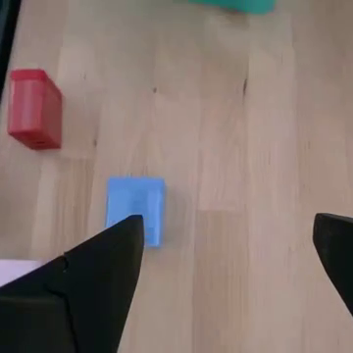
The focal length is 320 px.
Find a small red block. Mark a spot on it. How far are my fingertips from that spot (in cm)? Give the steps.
Where the fingertips would meet: pixel (234, 229), depth ≈ 10.9 cm
Small red block: pixel (34, 108), depth ≈ 25.2 cm
Ahead = object depth - fingertip depth = 25.2 - 10.9 = 14.3 cm
Right of the fingertips ≈ -14.4 cm
Down from the fingertips ≈ -7.2 cm
Straight-line distance = sqrt(ahead^2 + right^2 + down^2) = sqrt(14.3^2 + (-14.4)^2 + (-7.2)^2) = 21.5 cm
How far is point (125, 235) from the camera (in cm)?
8.8
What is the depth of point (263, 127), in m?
0.306
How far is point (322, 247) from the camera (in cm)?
10.1
